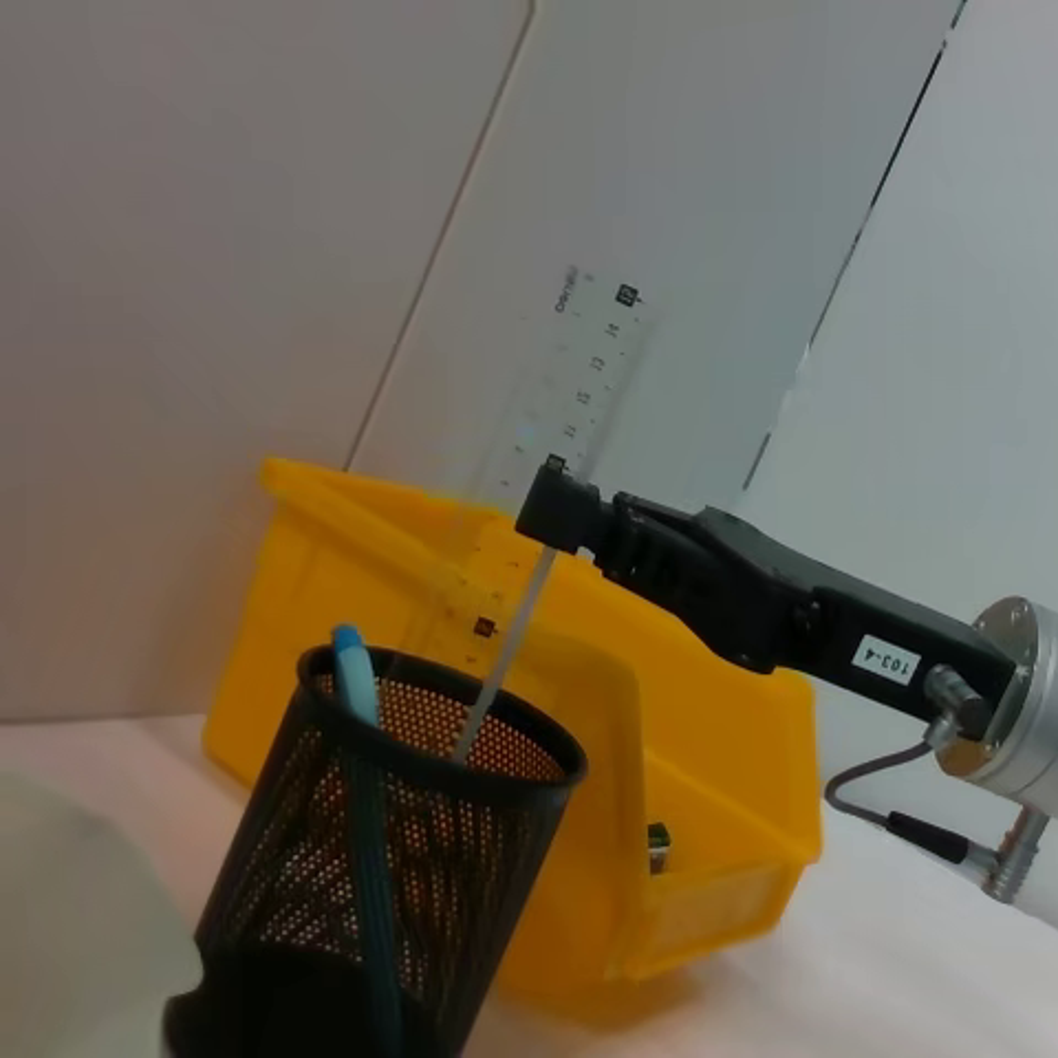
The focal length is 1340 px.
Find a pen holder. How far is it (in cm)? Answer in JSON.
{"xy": [397, 860], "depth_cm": 33.6}
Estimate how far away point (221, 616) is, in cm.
56.1
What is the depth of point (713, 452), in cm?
88.7
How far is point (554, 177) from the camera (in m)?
0.621
